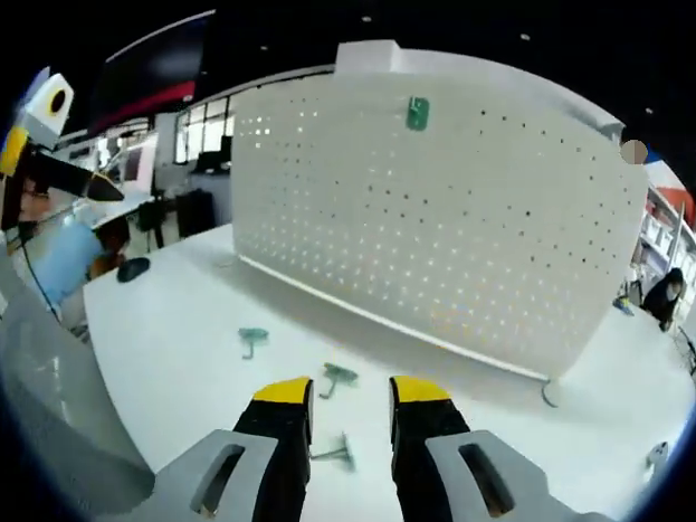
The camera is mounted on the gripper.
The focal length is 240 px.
> From the camera, how far is point (158, 304), in millimetres?
322
> From the camera, how far is point (533, 272), in millimetres?
233
> From the camera, how far is point (533, 199), in millimetres?
208
> From the camera, how far is point (451, 329), in millimetres?
317
> From the camera, how far is point (366, 292), in millimetres?
370
> From the camera, how far is point (387, 69), in millimetres?
1998
> So how far away from us is point (345, 248) in this picture, in millimetres?
361
> How far would I have to move to get from point (345, 248) to point (533, 199) in a straight line, in millimetres?
273
